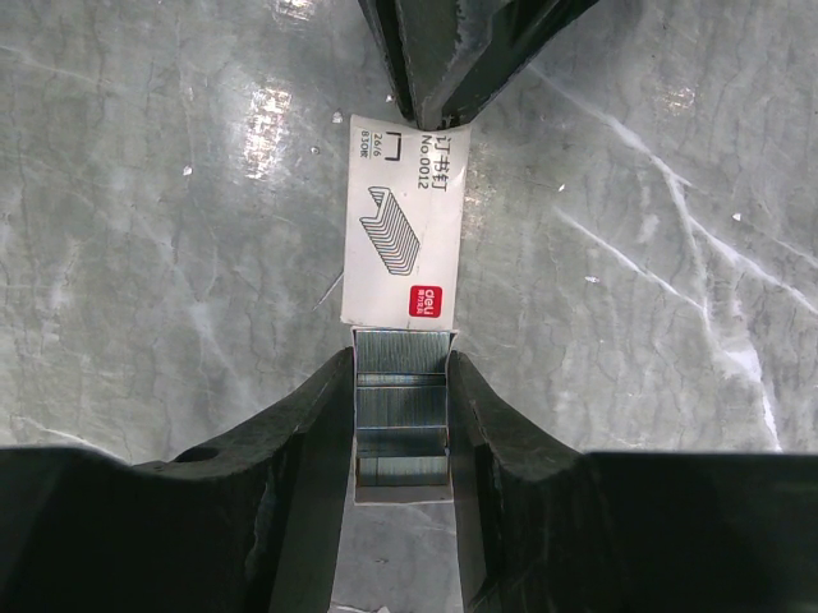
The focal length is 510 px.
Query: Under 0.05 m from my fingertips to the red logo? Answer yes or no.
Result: Yes.
